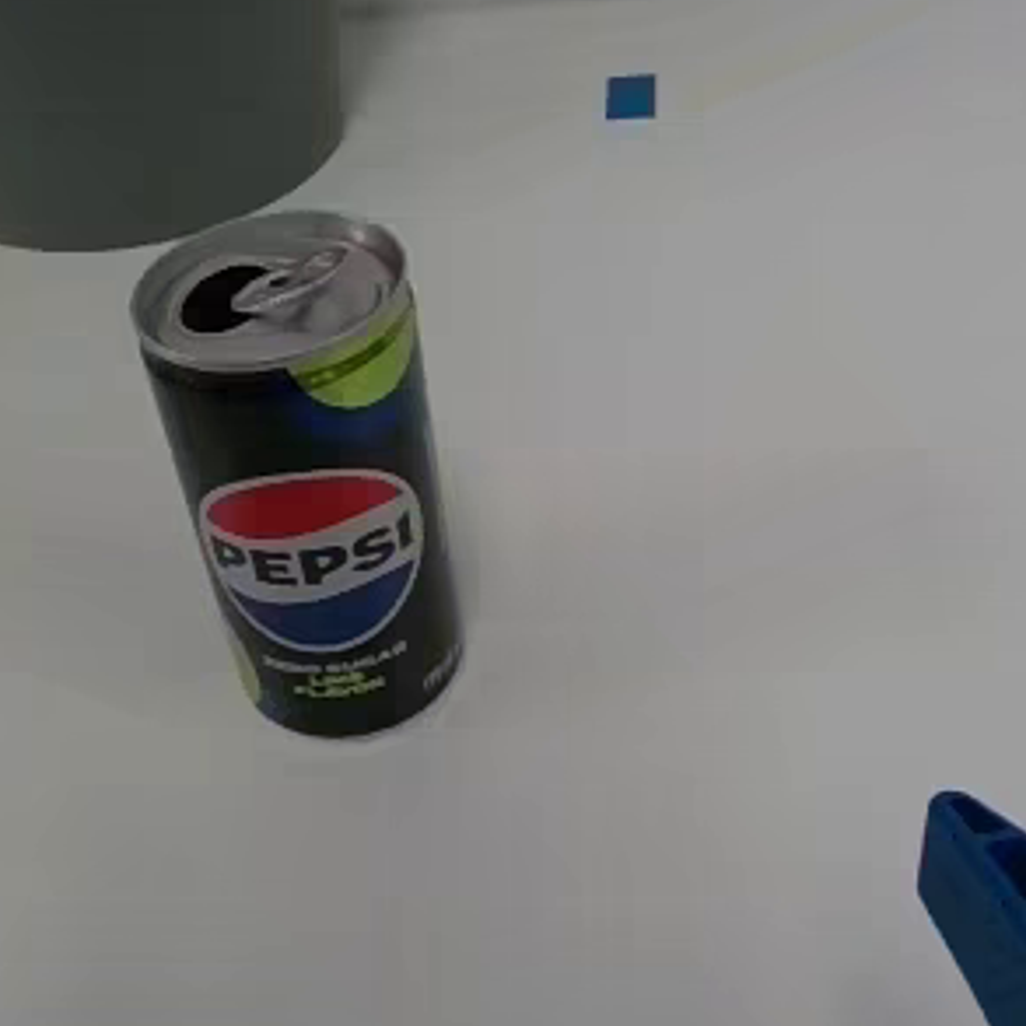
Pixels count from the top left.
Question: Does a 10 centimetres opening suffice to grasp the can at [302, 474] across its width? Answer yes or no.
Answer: Yes.

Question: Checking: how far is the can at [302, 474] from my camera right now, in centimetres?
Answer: 25.1 centimetres.

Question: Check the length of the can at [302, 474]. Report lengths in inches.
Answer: 4.4 inches.

